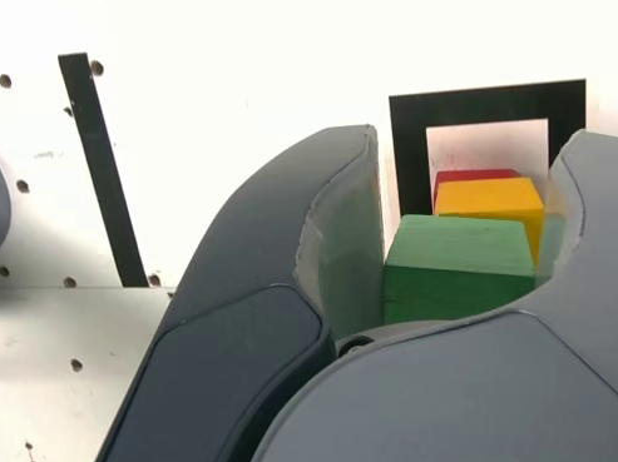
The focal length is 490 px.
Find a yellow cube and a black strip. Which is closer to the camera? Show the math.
Yellow cube: at (497, 198), depth ≈ 19.0 cm
Black strip: at (75, 70), depth ≈ 28.2 cm
Compare the depths: 19.0 < 28.2
Closer to the camera: yellow cube
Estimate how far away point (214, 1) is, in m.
0.257
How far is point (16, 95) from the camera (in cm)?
29.3
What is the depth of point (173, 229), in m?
0.300
